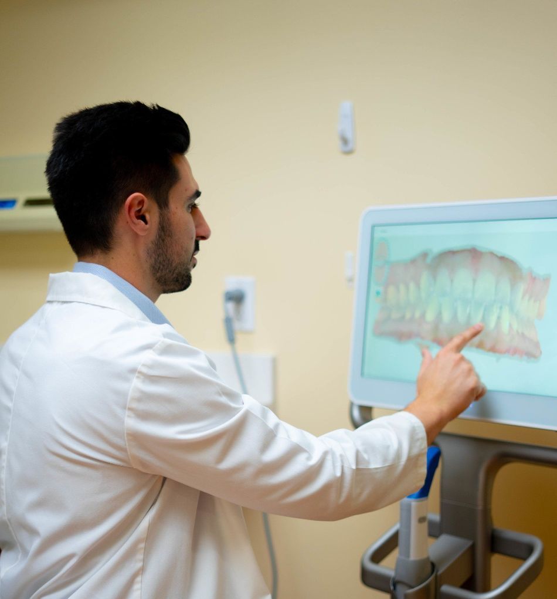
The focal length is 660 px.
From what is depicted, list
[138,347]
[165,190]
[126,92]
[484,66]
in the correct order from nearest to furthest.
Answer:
1. [138,347]
2. [165,190]
3. [484,66]
4. [126,92]

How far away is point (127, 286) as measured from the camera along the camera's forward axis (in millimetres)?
1013

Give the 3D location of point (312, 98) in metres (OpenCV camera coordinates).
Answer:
(0.08, -0.49, 1.61)

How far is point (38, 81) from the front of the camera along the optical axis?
6.27 ft

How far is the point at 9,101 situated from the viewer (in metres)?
1.95

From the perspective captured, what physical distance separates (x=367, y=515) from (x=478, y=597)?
24.7 inches

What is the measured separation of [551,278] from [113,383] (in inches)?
27.7

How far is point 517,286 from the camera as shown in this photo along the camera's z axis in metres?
1.09

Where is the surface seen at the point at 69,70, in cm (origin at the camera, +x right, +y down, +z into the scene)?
(-59, -65, 187)

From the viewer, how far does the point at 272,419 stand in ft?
3.02

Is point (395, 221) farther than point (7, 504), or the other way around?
point (395, 221)

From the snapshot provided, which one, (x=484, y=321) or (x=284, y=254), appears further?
(x=284, y=254)

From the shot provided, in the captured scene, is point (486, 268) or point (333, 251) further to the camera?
point (333, 251)

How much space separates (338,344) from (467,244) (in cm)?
55

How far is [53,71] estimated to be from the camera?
189 cm

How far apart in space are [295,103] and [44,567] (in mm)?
1184

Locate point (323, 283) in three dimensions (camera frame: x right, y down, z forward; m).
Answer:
(0.11, -0.04, 1.63)

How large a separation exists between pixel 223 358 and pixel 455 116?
2.71 feet

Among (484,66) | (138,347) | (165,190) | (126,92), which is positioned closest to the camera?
(138,347)

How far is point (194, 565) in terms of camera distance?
3.07 ft

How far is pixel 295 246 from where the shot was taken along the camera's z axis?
5.41 ft

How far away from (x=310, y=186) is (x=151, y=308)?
72cm

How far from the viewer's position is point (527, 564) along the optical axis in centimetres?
103
